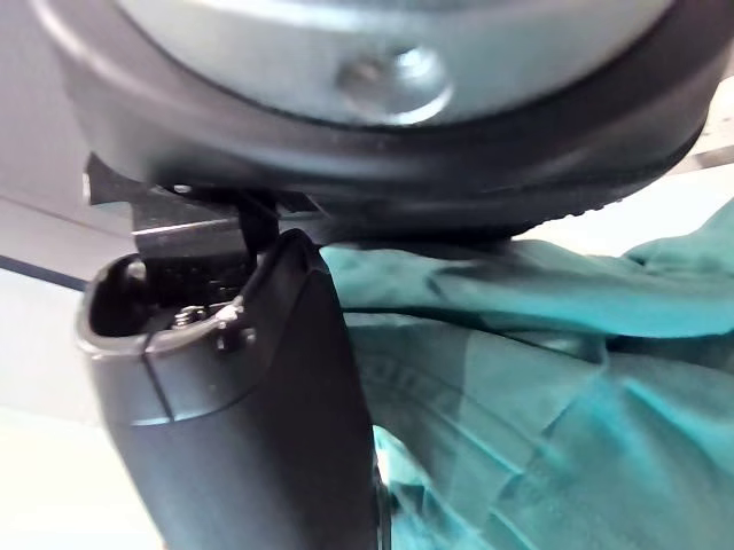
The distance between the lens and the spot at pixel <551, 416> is 9 centimeters.
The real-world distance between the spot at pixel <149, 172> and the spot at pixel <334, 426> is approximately 6 centimeters.
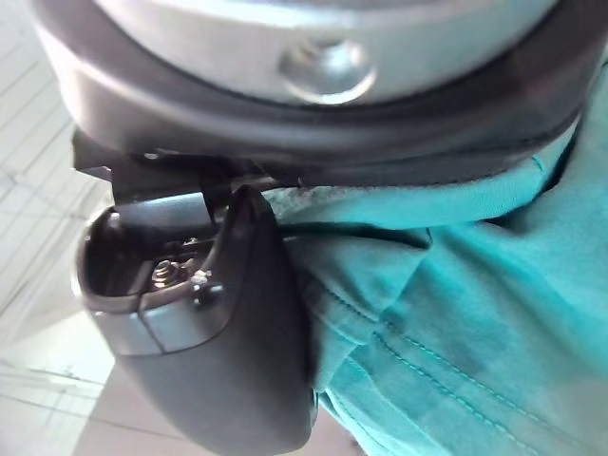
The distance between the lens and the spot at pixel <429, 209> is 8 centimeters.
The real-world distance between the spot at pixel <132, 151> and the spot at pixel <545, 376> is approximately 12 centimeters.
